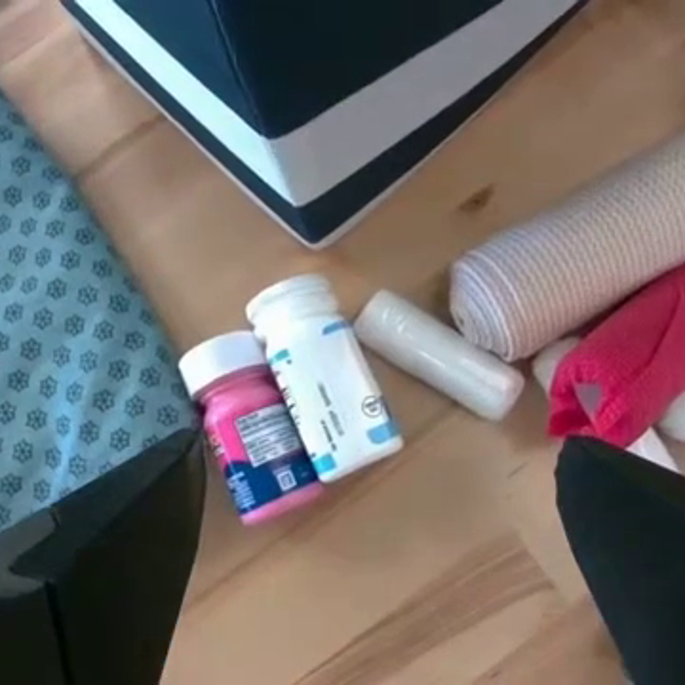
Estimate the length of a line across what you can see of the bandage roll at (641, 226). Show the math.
True span: about 4.9 cm
Edges: (610, 175), (667, 269)
Span in the image = sqrt((667 - 610)^2 + (269 - 175)^2) = 110 px
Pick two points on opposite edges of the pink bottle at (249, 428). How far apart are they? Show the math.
True span: about 8.1 cm
Edges: (211, 338), (284, 510)
Span in the image = sqrt((284 - 211)^2 + (510 - 338)^2) = 187 px
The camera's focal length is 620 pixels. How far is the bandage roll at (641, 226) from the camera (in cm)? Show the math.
Distance from the camera = focal length * true span / span in the image = 620 * 4.9 / 110 = 27.6 cm
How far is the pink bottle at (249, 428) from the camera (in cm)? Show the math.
Distance from the camera = focal length * true span / span in the image = 620 * 8.1 / 187 = 26.9 cm
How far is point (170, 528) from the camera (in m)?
0.086
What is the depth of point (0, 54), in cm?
34.6
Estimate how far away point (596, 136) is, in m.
0.307
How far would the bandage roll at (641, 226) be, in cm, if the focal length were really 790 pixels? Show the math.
Distance from the camera = focal length * true span / span in the image = 790 * 4.9 / 110 = 35.2 cm
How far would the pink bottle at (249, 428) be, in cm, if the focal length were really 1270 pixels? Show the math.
Distance from the camera = focal length * true span / span in the image = 1270 * 8.1 / 187 = 55.0 cm
